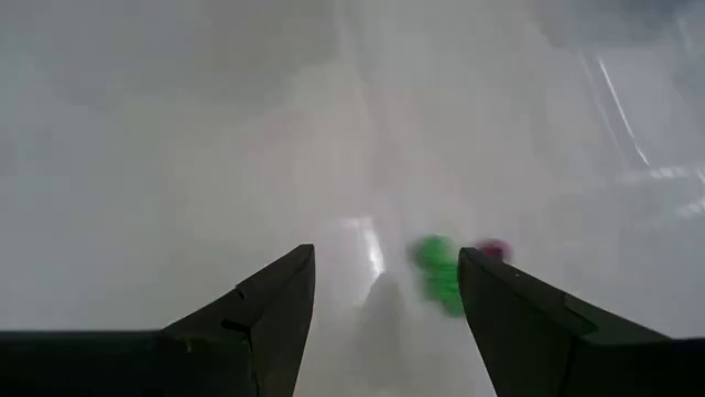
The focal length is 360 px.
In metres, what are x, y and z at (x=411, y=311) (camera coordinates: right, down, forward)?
(0.025, 0.048, 0.154)

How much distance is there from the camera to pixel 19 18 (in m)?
0.166

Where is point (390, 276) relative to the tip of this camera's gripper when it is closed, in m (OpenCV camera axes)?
(0.006, 0.015, 0.049)

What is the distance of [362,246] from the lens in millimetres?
160

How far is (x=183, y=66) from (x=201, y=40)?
18 millimetres

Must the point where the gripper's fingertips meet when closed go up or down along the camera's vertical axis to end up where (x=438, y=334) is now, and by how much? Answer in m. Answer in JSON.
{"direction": "down", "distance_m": 0.039}

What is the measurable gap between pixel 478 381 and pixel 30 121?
0.221 meters

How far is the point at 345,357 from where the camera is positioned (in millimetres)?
144

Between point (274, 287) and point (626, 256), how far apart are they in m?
0.188

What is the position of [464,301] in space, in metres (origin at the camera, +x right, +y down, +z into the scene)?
(0.032, 0.029, 0.102)

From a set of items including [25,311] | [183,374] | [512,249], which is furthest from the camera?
[512,249]

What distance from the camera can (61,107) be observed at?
15.8cm

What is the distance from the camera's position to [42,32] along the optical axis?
166mm

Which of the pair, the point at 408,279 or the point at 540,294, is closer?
the point at 540,294

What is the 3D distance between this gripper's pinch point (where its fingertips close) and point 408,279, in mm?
54

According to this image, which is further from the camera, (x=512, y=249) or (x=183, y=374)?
(x=512, y=249)

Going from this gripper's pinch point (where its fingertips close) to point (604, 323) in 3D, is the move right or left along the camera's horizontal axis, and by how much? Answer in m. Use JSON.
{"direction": "right", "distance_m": 0.033}

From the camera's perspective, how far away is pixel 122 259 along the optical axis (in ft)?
0.466

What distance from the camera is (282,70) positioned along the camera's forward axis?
0.183 m

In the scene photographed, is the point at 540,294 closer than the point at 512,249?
Yes

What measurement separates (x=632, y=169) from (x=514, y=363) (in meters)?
0.183

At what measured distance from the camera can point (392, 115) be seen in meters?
0.186

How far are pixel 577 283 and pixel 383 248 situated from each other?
9.7 centimetres

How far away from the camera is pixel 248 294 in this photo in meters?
0.073

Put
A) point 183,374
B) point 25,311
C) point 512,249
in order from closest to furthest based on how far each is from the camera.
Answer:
point 183,374
point 25,311
point 512,249

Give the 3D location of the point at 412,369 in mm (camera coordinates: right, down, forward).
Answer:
(24, 69, 147)

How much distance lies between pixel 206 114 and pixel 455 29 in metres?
0.149
